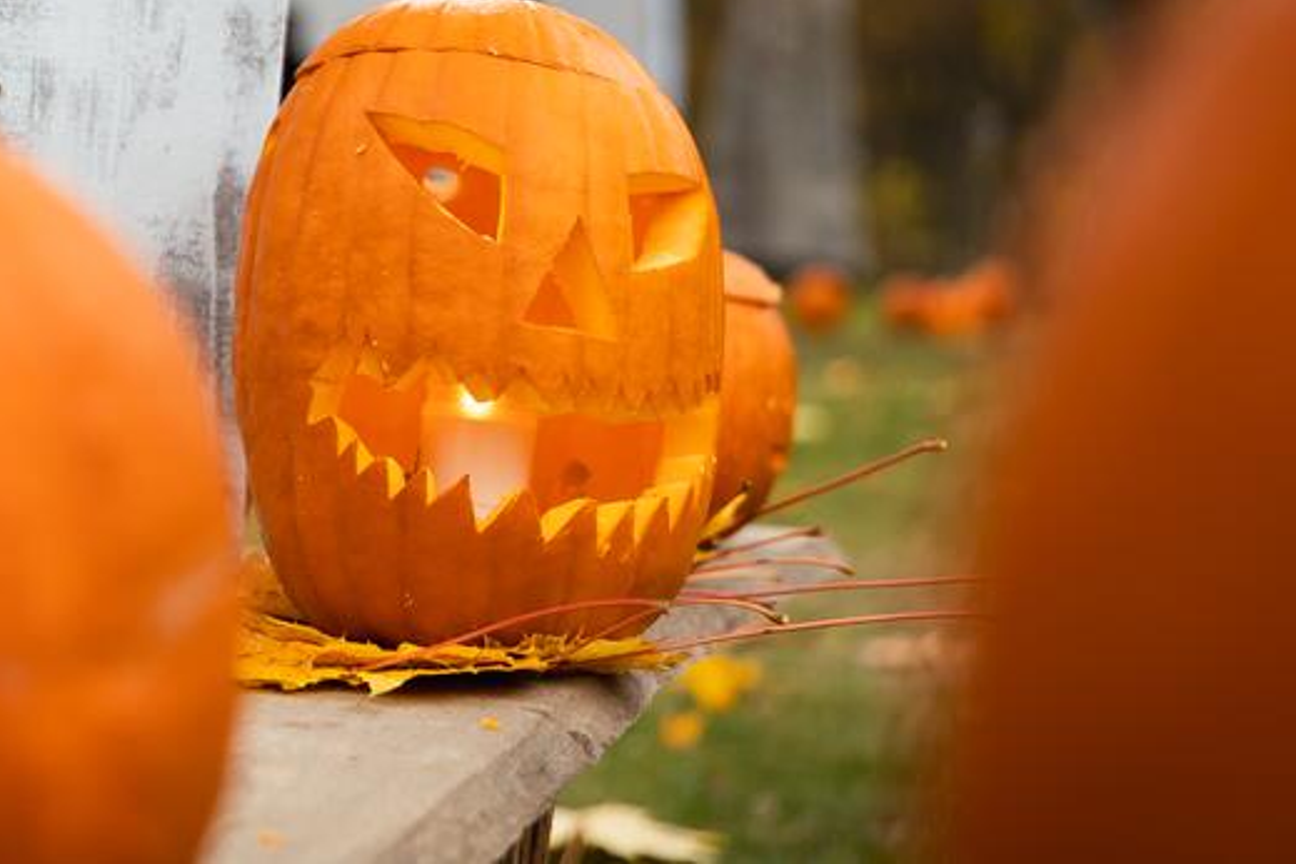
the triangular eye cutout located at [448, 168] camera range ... 1.59 meters
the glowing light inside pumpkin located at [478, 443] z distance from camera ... 1.50 meters
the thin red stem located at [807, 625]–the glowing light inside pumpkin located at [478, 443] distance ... 0.18 meters
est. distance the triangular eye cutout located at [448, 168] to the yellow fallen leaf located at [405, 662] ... 0.28 meters
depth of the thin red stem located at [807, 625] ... 1.45 meters
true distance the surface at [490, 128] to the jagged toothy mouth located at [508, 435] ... 0.15 meters
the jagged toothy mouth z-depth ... 1.51 meters
